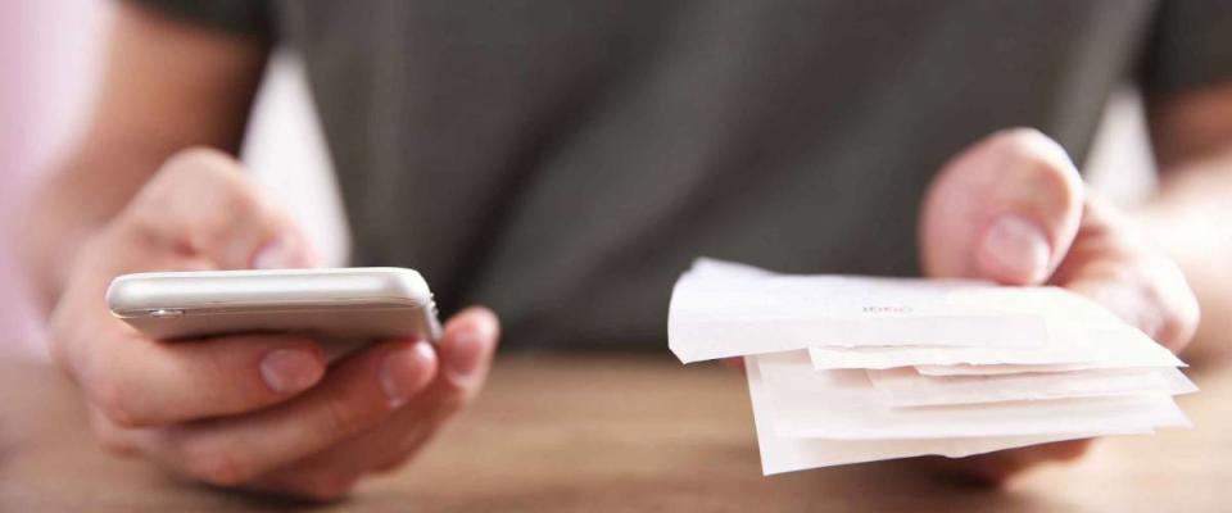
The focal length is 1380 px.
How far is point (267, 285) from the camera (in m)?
0.278
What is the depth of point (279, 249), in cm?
35.6
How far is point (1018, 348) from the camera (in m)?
0.282
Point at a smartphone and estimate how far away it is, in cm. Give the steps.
Location: (279, 303)
Edges: (107, 300), (435, 305)
Span in the image = √((435 − 107)² + (305 − 300)²) = 328 px
Physical span ≈ 6.7 cm
Depth = focal length × physical span / span in the image = 1380 × 6.7 / 328 = 28.2 cm
